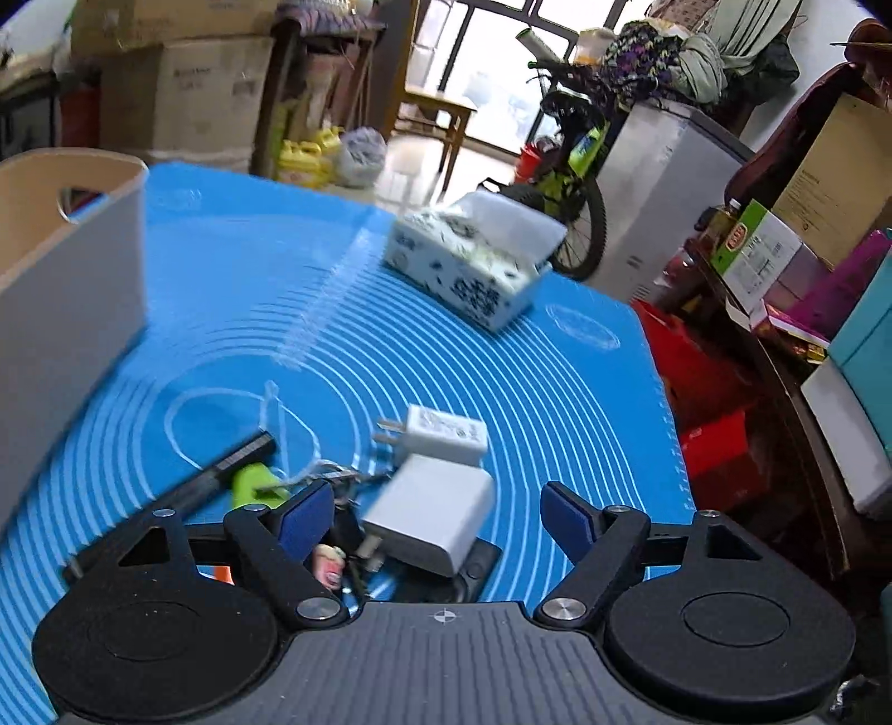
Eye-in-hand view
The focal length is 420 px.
Measured side to side, is the white charger block near [428, 515] larger than 100 millimetres? No
Determine whether the white charger block near [428, 515] or the boxy white charger near [435, 434] is closer to the camera. The white charger block
Roughly how far is the boxy white charger near [435, 434] from the white charger block near [428, 515] in the actual scene? (Unit: mm) Approx. 49 millimetres
